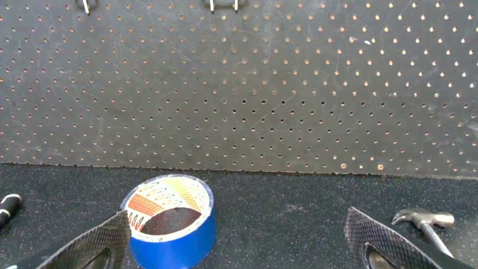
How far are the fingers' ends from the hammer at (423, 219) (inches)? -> 10
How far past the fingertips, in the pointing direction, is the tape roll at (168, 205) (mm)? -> 145
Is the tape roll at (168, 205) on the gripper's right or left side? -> left
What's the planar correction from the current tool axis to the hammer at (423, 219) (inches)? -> 8 to the right, 5 down
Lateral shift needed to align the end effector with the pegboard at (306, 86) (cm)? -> 8 to the right
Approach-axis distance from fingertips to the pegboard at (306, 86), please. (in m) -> 0.22
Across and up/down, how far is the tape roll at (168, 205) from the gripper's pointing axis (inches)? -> 3 to the left, 5 down
